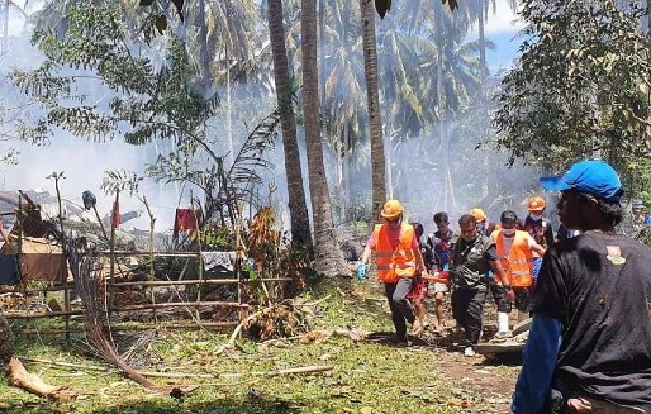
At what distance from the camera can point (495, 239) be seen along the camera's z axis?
9323 millimetres

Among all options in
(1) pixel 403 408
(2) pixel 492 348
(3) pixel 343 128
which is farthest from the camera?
(3) pixel 343 128

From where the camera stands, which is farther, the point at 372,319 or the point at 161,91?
the point at 161,91

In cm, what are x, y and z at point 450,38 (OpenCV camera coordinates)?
(842, -1137, 5164)

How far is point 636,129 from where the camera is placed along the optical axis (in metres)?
14.8

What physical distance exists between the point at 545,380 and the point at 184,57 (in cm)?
1491

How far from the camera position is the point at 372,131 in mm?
15174

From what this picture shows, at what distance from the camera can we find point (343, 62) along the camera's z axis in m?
47.8

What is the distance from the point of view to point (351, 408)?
6.10 metres

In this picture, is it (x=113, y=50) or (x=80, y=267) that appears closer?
(x=80, y=267)

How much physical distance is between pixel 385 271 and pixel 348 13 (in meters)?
42.6

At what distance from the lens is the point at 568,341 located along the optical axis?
108 inches

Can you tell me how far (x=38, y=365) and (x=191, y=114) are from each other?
9.57m

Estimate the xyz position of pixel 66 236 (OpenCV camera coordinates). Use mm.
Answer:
(-2878, 323, 8695)

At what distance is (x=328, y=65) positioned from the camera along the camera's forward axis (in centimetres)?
4886

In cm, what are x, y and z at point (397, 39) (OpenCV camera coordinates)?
(474, -1109, 5086)

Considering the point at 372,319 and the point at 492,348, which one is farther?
the point at 372,319

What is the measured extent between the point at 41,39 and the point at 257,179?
239 inches

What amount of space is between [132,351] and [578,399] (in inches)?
245

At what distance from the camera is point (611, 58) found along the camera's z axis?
1281cm

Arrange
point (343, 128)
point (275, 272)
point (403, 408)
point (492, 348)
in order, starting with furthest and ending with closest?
point (343, 128) → point (275, 272) → point (492, 348) → point (403, 408)

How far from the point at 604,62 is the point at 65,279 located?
9.24 meters

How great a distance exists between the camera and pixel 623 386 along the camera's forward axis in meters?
2.67
